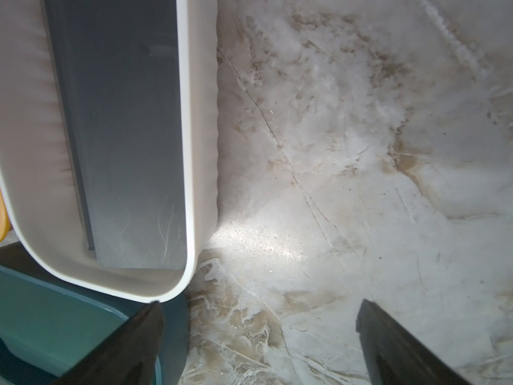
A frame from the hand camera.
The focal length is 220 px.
The end effector points straight at the white tub seen at column 19, row 127 after shifting 189 millimetres left and 55 millimetres up.
The distance between the lens and the dark teal plastic tub seen at column 19, row 305 is 209 millimetres.
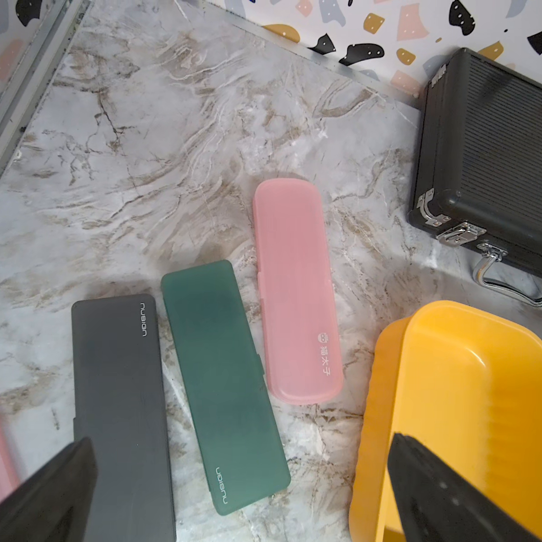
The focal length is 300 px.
The end effector points straight at the black case seen at column 531, row 170 after shifting 320 millimetres right and 40 millimetres up.
The distance between the lens and the pink case seen at column 296, row 292 is 308 millimetres.
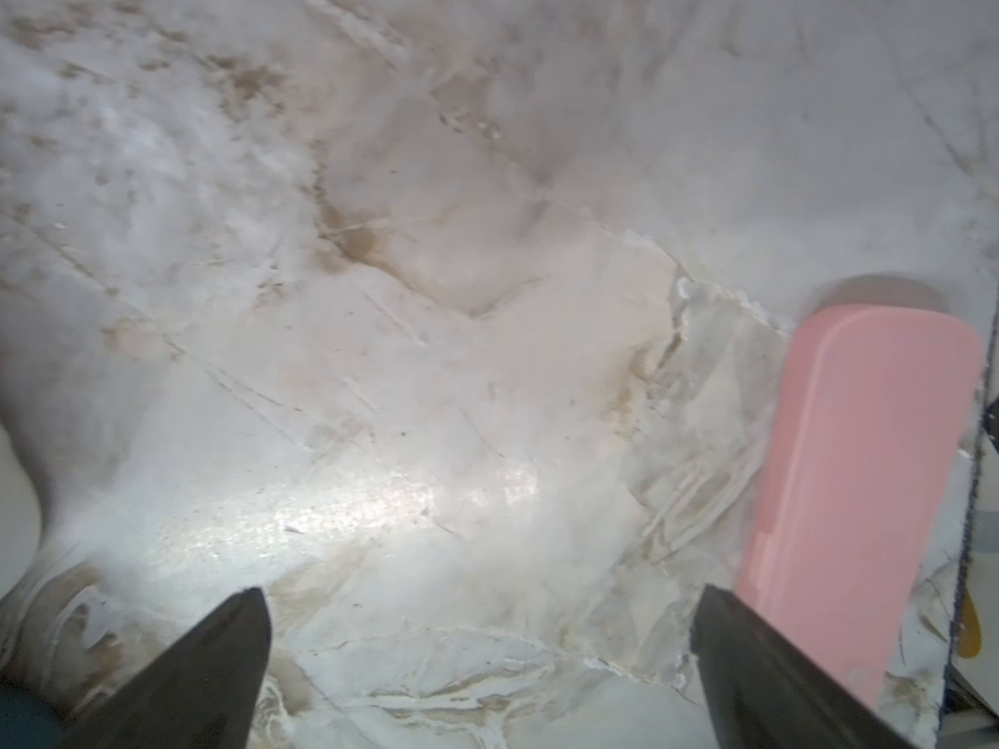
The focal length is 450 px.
The end effector points straight at the pink case seen at column 881, row 367 after shifting 161 millimetres right and 2 millimetres up.
The distance between the lens and the pink case seen at column 881, row 367 is 185 millimetres.
